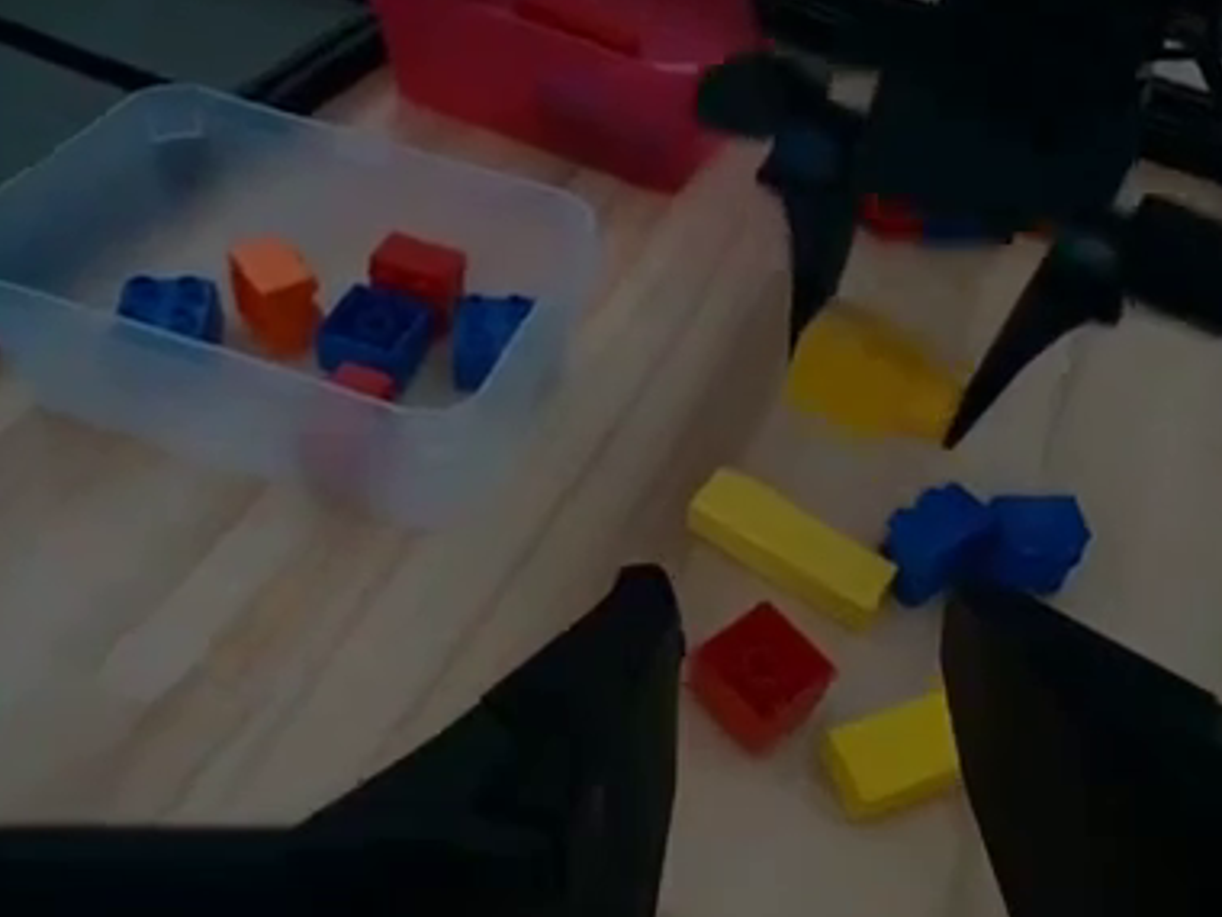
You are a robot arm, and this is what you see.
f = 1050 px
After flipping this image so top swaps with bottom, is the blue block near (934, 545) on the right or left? Right
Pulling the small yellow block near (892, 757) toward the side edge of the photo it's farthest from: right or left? Left
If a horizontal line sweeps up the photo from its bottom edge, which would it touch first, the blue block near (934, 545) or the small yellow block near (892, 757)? The small yellow block
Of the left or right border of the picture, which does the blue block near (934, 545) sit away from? Left
